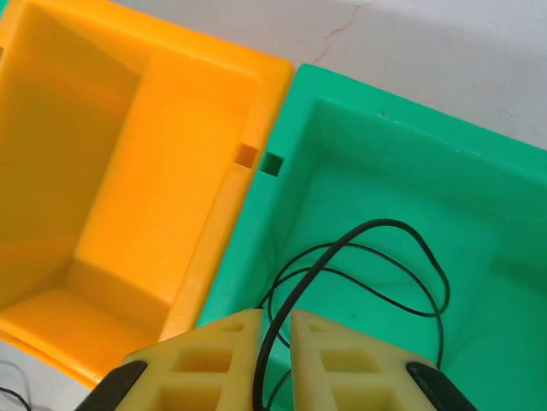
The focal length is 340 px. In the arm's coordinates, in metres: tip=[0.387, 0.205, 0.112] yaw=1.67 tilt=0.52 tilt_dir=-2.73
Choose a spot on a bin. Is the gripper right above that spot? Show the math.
Bin: pixel (479, 171)
Spot straight below the gripper: (304, 272)
Offset right in the picture ≈ 0.063 m
Offset up in the picture ≈ 0.045 m
Picture right, in the arm's axes = (cos(yaw), sin(yaw)) = (cos(1.67), sin(1.67)) = (-0.099, 0.995)
Picture up, in the arm's axes = (-sin(yaw), cos(yaw)) = (-0.995, -0.099)
Move = offset right × picture right + offset up × picture up = 0.063 × (-0.099, 0.995) + 0.045 × (-0.995, -0.099) = (-0.051, 0.058) m
Target = tip + move = (0.387, 0.205) + (-0.051, 0.058) = (0.336, 0.263) m
Distance to move = √((-0.051)² + 0.058²) = 0.077 m
Lined up (within 0.02 m)? 0.077 ≥ 0.02, so no
